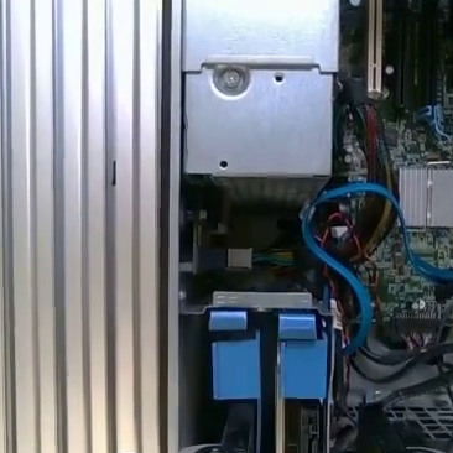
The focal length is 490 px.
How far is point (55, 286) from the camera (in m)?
0.366
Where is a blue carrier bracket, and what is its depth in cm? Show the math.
Pixel: (305, 344)
Opposite edges: (303, 313), (303, 399)
Apparent span = 399 - 313 = 86 px
True span ~ 3.8 cm
Depth = focal length * true span / apparent span = 490 * 3.8 / 86 = 21.7 cm
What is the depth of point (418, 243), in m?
0.356
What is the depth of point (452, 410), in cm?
35.7
